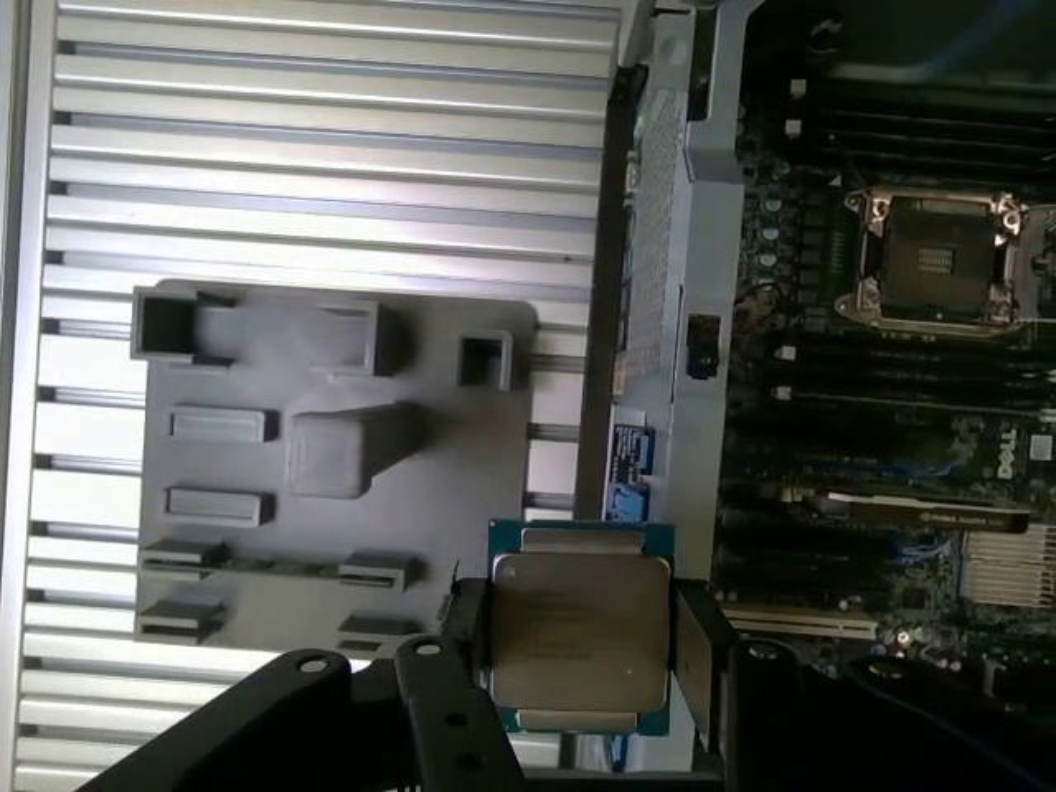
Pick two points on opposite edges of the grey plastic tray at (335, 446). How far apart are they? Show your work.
Real span ~ 21.6 cm
Edge pixels: (145, 461), (523, 484)
Apparent span = sqrt((523 - 145)**2 + (484 - 461)**2) = 379 px
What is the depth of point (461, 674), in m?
0.103
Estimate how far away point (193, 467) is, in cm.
36.8
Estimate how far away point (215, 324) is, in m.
0.367
